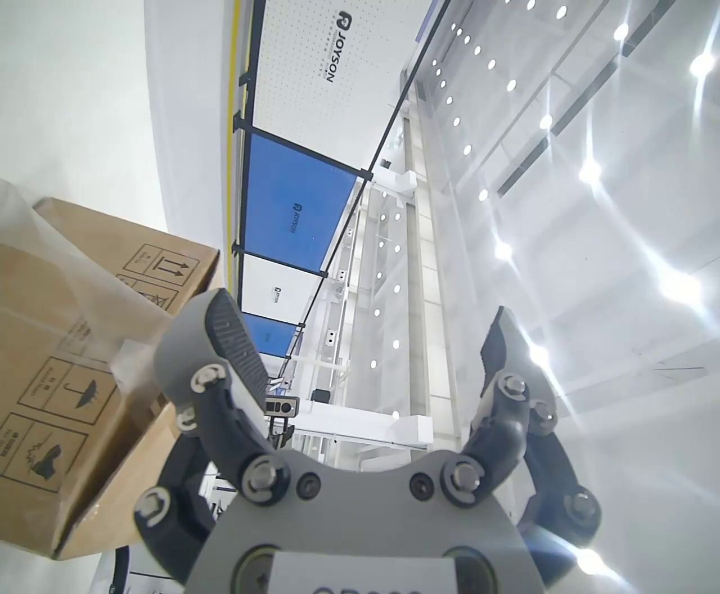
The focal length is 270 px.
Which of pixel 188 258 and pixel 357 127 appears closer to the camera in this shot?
pixel 188 258

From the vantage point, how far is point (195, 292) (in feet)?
0.749

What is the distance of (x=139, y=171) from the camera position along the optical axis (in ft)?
1.113

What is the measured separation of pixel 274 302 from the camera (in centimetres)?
399.5

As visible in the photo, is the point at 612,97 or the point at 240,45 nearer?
the point at 240,45

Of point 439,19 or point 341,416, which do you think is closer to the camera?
point 439,19

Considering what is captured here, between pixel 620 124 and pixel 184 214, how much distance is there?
6266 mm

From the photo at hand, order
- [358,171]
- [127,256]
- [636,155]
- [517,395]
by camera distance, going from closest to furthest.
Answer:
[517,395] < [127,256] < [358,171] < [636,155]

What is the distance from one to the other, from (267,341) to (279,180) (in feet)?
10.377

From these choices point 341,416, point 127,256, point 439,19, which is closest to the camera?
point 127,256

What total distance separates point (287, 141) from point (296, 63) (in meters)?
0.559

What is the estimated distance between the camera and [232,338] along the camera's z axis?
0.097 metres

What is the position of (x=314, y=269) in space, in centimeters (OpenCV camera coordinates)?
(-66.7, -35.8, 341.5)

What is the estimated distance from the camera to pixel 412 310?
23.965ft

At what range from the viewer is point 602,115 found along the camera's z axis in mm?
4273

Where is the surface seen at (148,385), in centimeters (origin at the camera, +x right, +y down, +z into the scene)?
(-15.3, 6.2, 18.1)

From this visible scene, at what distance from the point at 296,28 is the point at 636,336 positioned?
17.344ft

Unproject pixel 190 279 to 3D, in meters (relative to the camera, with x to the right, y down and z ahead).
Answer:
(-0.155, -0.016, 0.231)

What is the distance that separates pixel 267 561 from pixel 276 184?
2847 millimetres

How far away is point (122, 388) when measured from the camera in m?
0.165

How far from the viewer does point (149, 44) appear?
974 mm

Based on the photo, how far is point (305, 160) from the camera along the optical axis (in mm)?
2320

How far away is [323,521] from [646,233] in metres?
5.508
